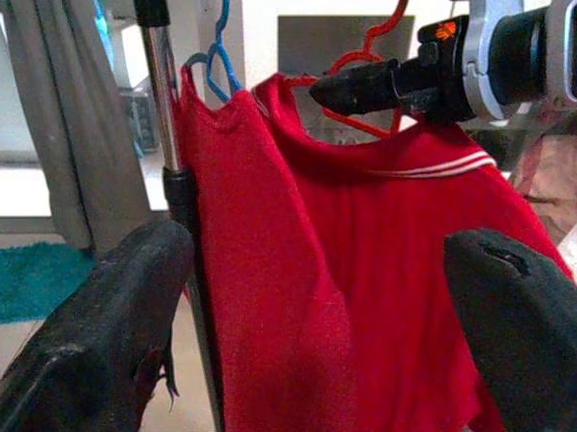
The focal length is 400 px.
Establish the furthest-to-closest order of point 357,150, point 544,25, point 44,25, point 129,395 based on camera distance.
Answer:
point 44,25 > point 357,150 > point 544,25 > point 129,395

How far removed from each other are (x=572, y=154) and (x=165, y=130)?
0.41m

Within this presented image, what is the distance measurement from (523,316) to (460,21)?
201mm

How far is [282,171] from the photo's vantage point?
0.767 feet

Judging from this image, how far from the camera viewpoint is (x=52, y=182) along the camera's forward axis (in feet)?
3.36

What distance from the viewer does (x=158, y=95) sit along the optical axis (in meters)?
0.30

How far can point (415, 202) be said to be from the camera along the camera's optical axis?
26.4cm

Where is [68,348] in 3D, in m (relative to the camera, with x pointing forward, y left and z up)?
(0.056, 0.031, -0.019)

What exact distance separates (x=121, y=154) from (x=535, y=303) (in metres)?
1.09

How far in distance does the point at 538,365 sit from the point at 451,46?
0.20 metres

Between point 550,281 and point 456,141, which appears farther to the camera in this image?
point 456,141

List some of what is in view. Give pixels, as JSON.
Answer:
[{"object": "red hanger", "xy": [368, 45]}]

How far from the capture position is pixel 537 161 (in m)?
0.45

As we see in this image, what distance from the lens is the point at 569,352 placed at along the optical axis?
0.06 meters

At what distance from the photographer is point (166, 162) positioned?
0.34 m

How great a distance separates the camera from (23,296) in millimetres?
1081

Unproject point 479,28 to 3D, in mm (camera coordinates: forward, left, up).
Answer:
(211, -101, 99)

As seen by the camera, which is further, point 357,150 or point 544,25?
point 357,150
